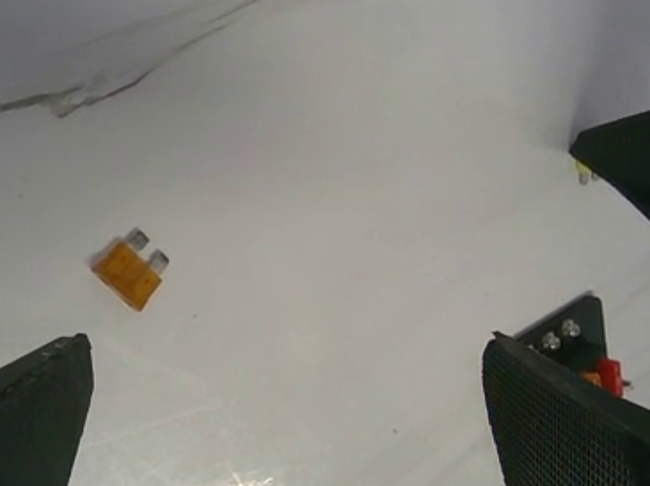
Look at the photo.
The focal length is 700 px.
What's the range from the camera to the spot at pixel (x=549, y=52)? It's roughly 31.6 cm from the lens.
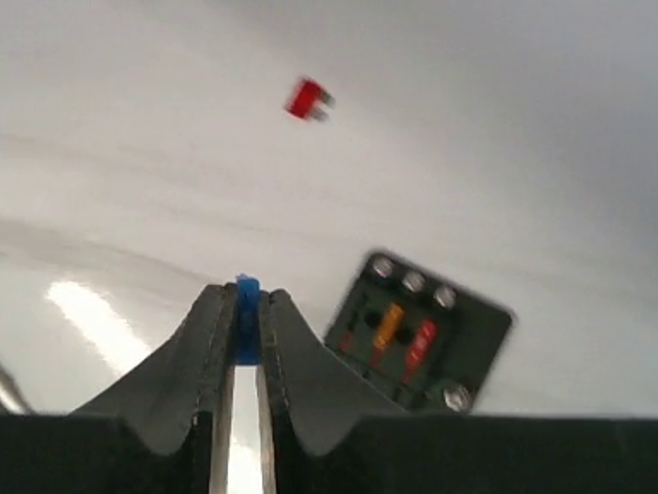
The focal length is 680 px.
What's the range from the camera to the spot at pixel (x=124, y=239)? It's roughly 35.0 cm from the lens.
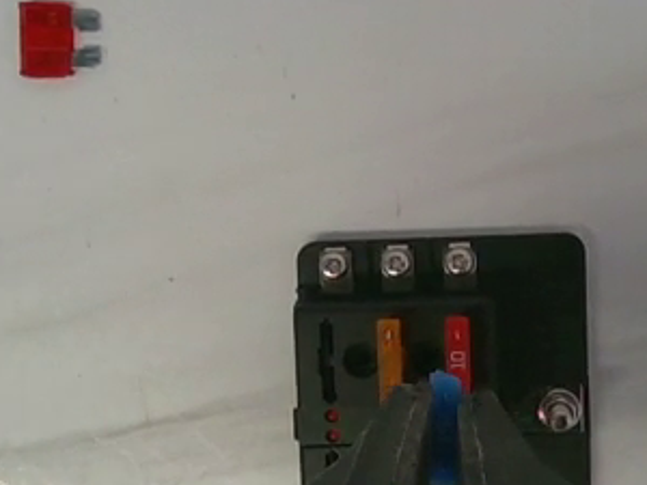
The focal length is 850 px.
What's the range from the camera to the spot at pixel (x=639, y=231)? It's roughly 20.0 cm from the lens.
